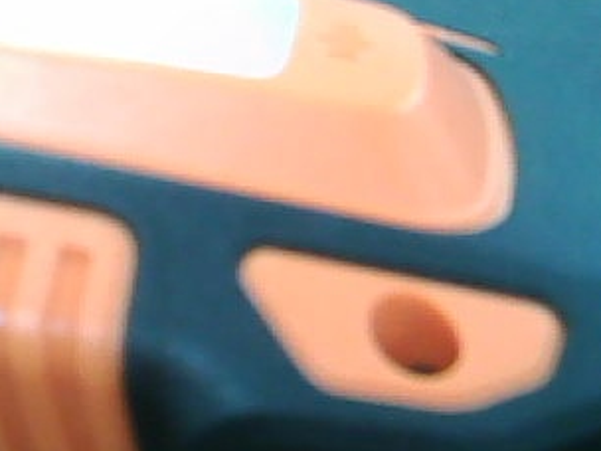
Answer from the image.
Q: What is the distance between the camera and the spot at 95,44? Report lengths in millimeters. Answer in a sentence.
A: It's about 74 mm away.
Q: Compare the depth of the spot at 335,169 and the spot at 598,70. Which is farther? Tell me briefly.
A: The spot at 598,70, I'd say.
Q: In this picture, how far from the camera is the spot at 337,281? Report lengths in millimeters. Answer in a sentence.
A: Its depth is about 65 mm.
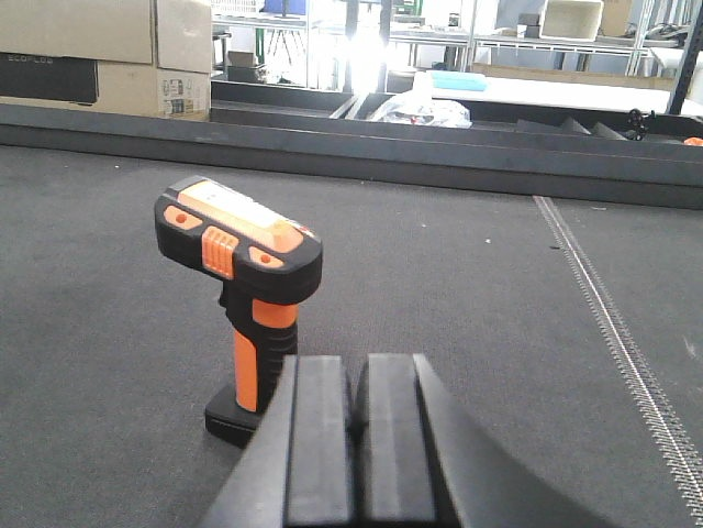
Q: What is the distance between the camera and the spot at 269,373? Report lengths in millimeters. Answer in a sentence.
A: It's about 362 mm away.
Q: Compare the depth of the spot at 249,374 and the spot at 49,136. Which is farther? Tell me briefly.
A: The spot at 49,136, I'd say.
Q: In this picture, how far from the camera is the spot at 614,399? Report lengths in millimeters. Answer in a sentence.
A: Its depth is about 460 mm.
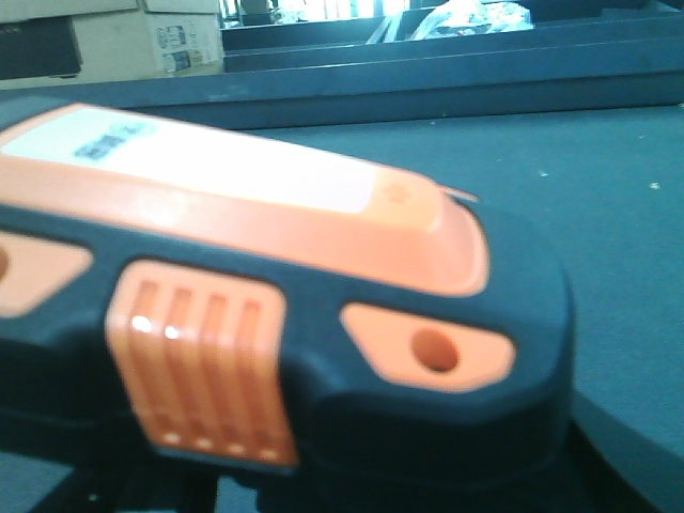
Q: What is the distance between the camera and the spot at 325,210? Report lengths in millimeters. Answer in a sentence.
A: It's about 74 mm away.
Q: Compare the depth of the spot at 655,230 and the spot at 103,262. Which is farther? Tell me briefly.
A: The spot at 655,230, I'd say.
Q: In this picture, how far from the camera is the spot at 73,281? Report lengths in millimeters. Answer in a sentence.
A: Its depth is about 62 mm.
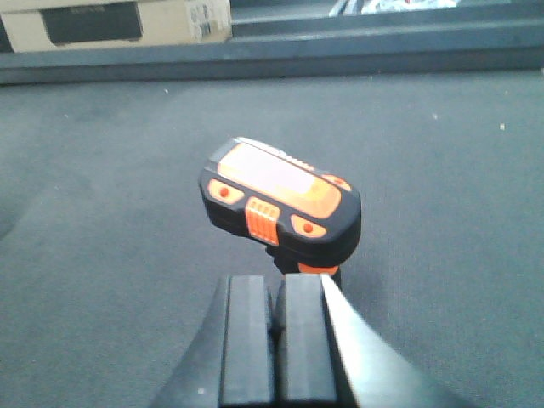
Q: What is the distance between the camera and the spot at 538,238? Report lengths in millimeters. Answer in a sentence.
A: It's about 429 mm away.
Q: Compare the depth of the spot at 486,342 and the spot at 201,249. Which is farther? Tell me briefly.
A: The spot at 201,249, I'd say.
Q: In this picture, how far from the camera is the spot at 339,76? Report lengths in millimeters. Answer in a sentence.
A: Its depth is about 845 mm.
